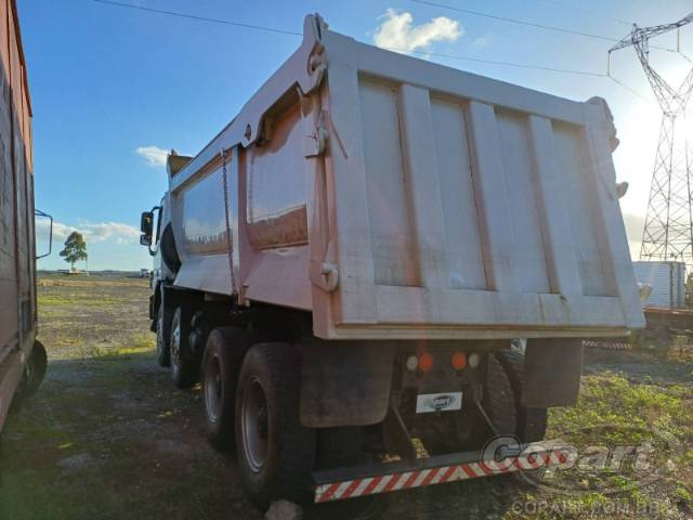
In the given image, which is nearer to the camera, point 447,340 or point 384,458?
point 447,340

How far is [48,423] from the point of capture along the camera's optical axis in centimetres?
524

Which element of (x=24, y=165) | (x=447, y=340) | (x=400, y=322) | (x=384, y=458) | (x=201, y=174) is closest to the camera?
(x=400, y=322)

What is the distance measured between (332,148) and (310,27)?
2.48ft

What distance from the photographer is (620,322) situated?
334 centimetres

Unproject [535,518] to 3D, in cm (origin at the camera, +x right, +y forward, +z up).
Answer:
(129, 334, -176)

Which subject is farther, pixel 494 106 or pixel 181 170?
pixel 181 170

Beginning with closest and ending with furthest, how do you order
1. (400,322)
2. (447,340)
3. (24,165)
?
(400,322) < (447,340) < (24,165)

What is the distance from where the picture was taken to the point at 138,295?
101ft

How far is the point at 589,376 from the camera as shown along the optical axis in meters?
8.20

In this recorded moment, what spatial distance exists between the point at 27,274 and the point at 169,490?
10.2ft

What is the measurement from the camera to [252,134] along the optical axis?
3.91 meters

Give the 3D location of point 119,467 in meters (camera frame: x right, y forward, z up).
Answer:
(-1.90, 4.09, -1.74)

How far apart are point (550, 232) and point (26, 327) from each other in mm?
5085

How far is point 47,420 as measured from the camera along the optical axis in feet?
17.4

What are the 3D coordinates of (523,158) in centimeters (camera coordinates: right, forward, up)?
(124, 343, 71)

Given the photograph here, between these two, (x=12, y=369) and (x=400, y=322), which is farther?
(x=12, y=369)

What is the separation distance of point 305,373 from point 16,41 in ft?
14.0

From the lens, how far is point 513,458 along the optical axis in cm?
325

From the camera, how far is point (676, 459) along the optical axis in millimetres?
4430

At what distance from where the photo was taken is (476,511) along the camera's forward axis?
3441mm

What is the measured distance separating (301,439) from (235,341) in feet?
5.38

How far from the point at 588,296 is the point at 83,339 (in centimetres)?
1167
